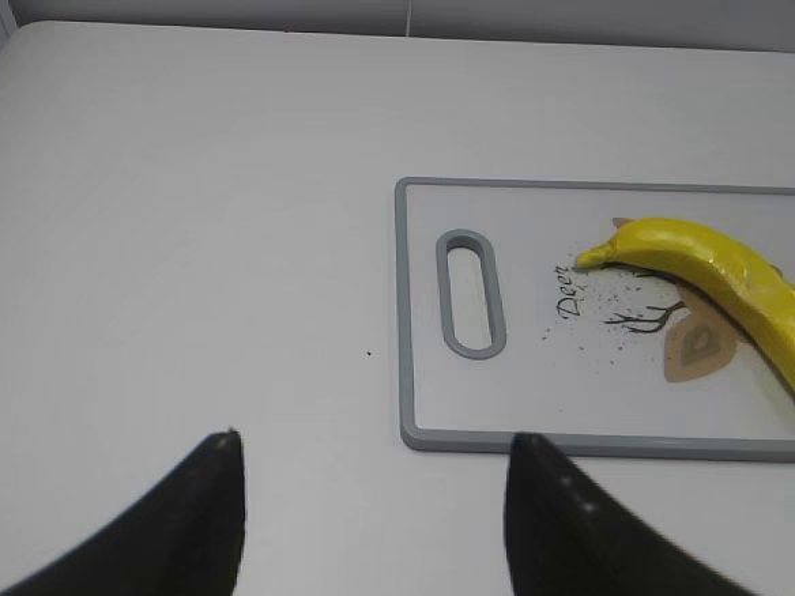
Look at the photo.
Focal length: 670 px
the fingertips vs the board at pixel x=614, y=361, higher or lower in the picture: Lower.
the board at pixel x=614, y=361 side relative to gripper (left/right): Right.
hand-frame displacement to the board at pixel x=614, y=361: Right 15.0 cm, down 10.3 cm, forward 27.2 cm.
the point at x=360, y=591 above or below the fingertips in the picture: Below.
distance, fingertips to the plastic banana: 38.1 cm.
